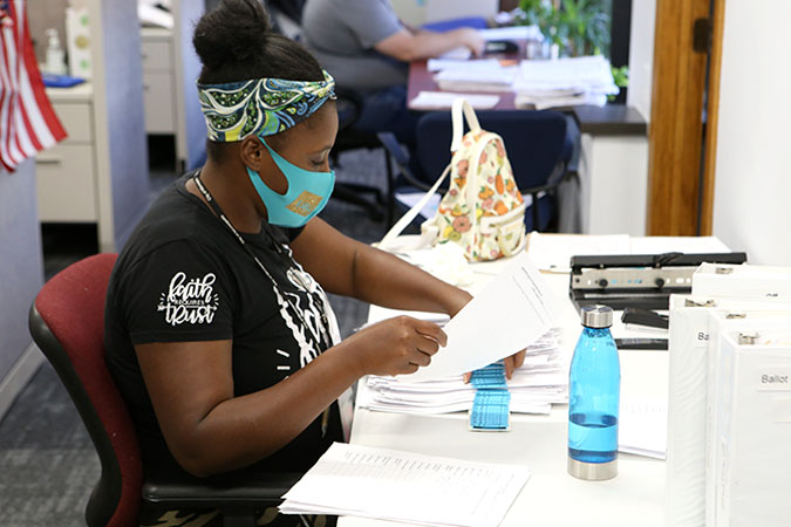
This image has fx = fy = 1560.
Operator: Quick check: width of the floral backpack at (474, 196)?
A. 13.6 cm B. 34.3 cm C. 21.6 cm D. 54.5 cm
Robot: C
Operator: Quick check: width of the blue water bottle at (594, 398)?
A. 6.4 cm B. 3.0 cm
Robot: A
